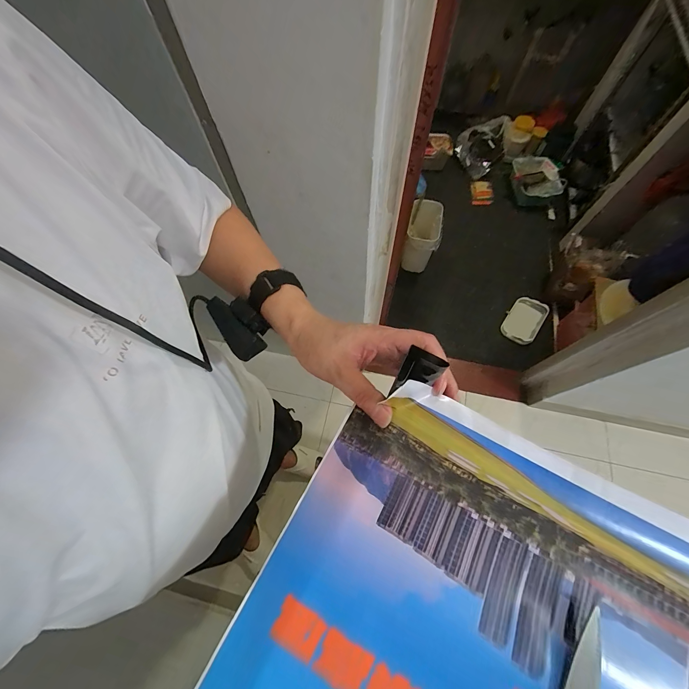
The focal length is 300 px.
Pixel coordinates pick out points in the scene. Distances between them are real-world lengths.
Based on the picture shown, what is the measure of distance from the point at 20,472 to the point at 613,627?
35.3cm

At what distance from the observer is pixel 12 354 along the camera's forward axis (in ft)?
0.467

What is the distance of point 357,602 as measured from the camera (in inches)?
7.75

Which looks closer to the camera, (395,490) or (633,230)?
(395,490)

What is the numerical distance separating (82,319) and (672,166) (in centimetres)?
163.2

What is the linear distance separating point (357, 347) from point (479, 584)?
185mm

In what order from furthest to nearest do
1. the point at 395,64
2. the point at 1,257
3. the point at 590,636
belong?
the point at 395,64 > the point at 590,636 > the point at 1,257

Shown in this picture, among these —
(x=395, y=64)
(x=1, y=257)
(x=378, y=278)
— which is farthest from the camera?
(x=378, y=278)

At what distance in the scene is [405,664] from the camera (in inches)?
7.26

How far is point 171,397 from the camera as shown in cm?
23.4

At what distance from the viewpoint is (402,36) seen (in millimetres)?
382

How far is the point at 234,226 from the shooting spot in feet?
1.062

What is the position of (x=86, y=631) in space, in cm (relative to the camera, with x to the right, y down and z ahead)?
(-62.4, 69.5, 72.6)

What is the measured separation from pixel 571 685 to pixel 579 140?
203.8 cm

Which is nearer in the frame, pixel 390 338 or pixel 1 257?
pixel 1 257

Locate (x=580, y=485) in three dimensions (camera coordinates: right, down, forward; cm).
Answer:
(17.1, 10.2, 21.8)

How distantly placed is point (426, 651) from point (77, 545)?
0.239 metres

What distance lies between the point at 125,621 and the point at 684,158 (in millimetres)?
2151

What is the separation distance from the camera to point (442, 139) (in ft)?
5.709

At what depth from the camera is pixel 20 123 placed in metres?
0.148

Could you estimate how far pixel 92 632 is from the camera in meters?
0.726

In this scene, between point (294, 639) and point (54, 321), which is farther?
point (294, 639)

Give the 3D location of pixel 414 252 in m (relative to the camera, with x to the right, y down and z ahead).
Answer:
(0.337, -0.443, 1.447)
